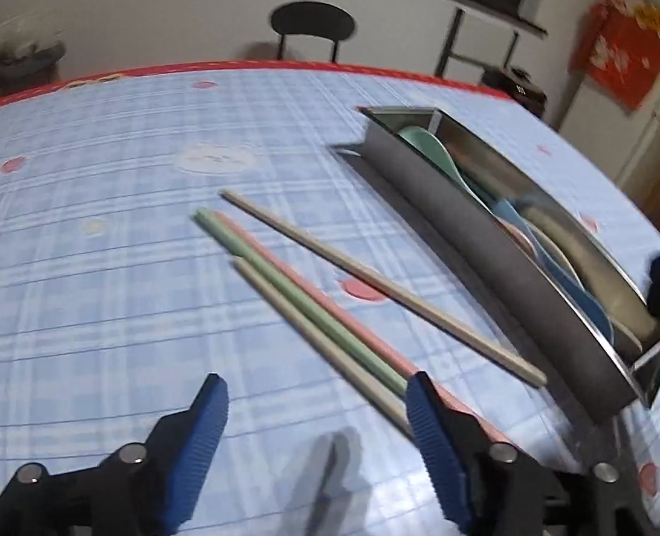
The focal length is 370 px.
Q1. Answer this for the image: pixel 185,450 closer to the camera than pixel 572,443? Reply YES or NO.
A1. YES

Q2. In three-dimensional space, how far apart are pixel 532,357 and pixel 267,2 in mm? A rough figure will do.
A2. Roughly 1205 millimeters.

Q3. i need the depth for pixel 532,357
(in mm) A rough figure will do.
A3. 190 millimeters or so.

Q4. In this image, is pixel 359,92 over 800 millimeters away from the camera? Reply YES or NO.
A4. NO

